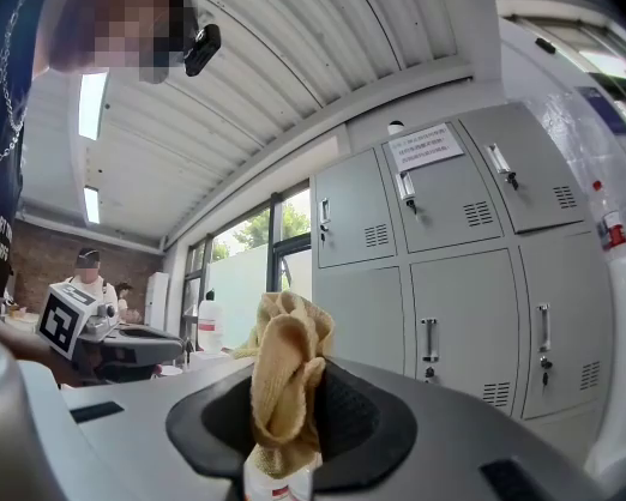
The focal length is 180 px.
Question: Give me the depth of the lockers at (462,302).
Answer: 36.9 cm

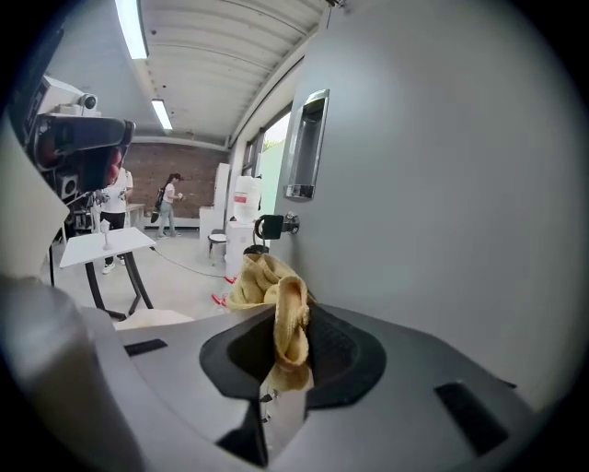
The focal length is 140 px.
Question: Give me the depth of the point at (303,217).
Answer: 13.0 cm

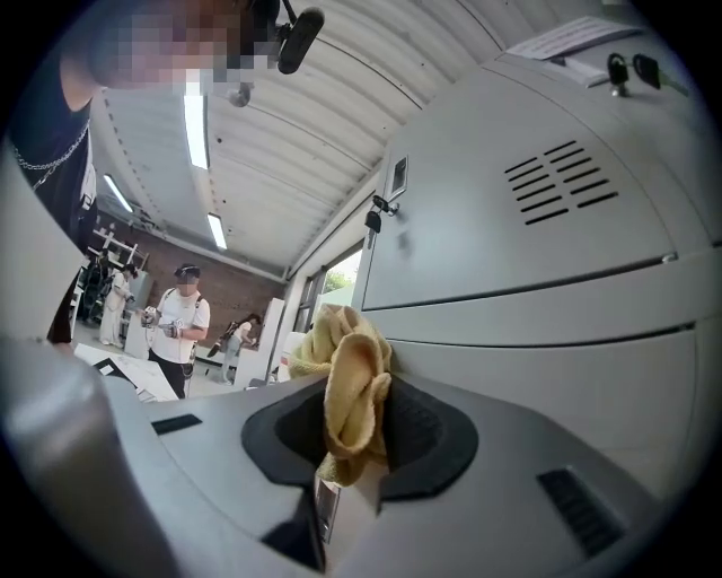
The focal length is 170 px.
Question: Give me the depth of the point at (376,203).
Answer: 21.0 cm

